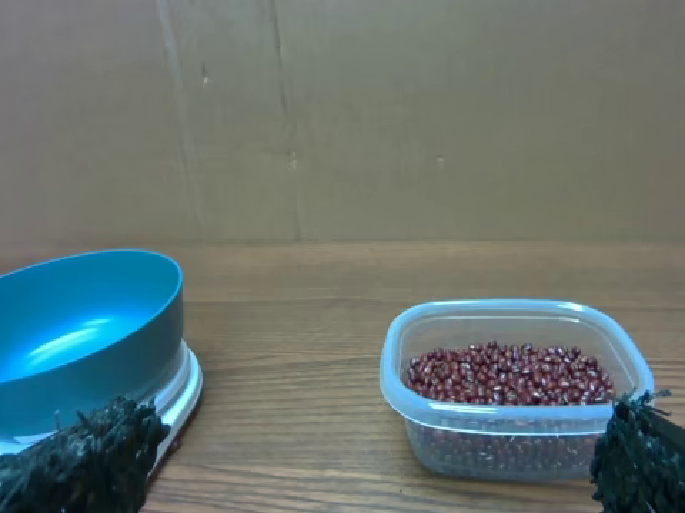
Does the camera see the surface at <229, 480> at a greater distance than the surface at <617, 164>?
Answer: Nope
What distance separates the surface at <578, 379> from the surface at <621, 423> in centimetres? Leave out the unit.
Answer: 23.6
what depth is the surface at <621, 423> at
Answer in centimetres. Leave out the unit.
Answer: 8.5
From this vantage point, how far off is the surface at <475, 121> in centimetres? Leave out the unit.
Answer: 56.1
How far away from the viewer does the surface at <678, 409> sit in centimetres? Leave out the unit.
Answer: 31.7
Estimate depth: the surface at <220, 244>. Answer in centimetres. Leave out the unit.
Answer: 68.1
At what distance from the camera does the surface at <578, 379> appear in centimetres? Leave out the unit.
Answer: 29.3
